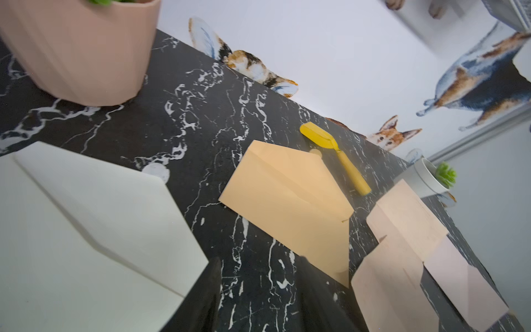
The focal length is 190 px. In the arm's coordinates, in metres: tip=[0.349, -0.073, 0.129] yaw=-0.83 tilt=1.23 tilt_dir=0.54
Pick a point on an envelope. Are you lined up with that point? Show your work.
Envelope: pixel (395, 307)
Where the gripper would land, going straight down: (197, 297)
Error right in the picture ≈ 0.304 m
Error up in the picture ≈ 0.004 m
Picture right, in the arm's axes = (cos(yaw), sin(yaw)) = (cos(-0.83), sin(-0.83)) = (0.675, -0.738)
Picture up, in the arm's axes = (-sin(yaw), cos(yaw)) = (0.738, 0.675)
Move = error right × picture right + error up × picture up = 0.304 × (0.675, -0.738) + 0.004 × (0.738, 0.675) = (0.208, -0.222) m
Goal = tip + move = (0.349, -0.073) + (0.208, -0.222) = (0.557, -0.295) m
Distance to move = √(0.208² + (-0.222)²) = 0.304 m
Lined up (within 0.02 m)? 0.304 ≥ 0.02, so no
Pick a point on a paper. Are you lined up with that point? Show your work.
Paper: pixel (283, 190)
Where the gripper would land, going straight down: (197, 297)
Error right in the picture ≈ 0.108 m
Error up in the picture ≈ 0.141 m
Picture right, in the arm's axes = (cos(yaw), sin(yaw)) = (cos(-0.83), sin(-0.83)) = (0.675, -0.738)
Picture up, in the arm's axes = (-sin(yaw), cos(yaw)) = (0.738, 0.675)
Move = error right × picture right + error up × picture up = 0.108 × (0.675, -0.738) + 0.141 × (0.738, 0.675) = (0.177, 0.015) m
Goal = tip + move = (0.349, -0.073) + (0.177, 0.015) = (0.526, -0.058) m
Distance to move = √(0.177² + 0.015²) = 0.178 m
Lined up (within 0.02 m)? 0.178 ≥ 0.02, so no
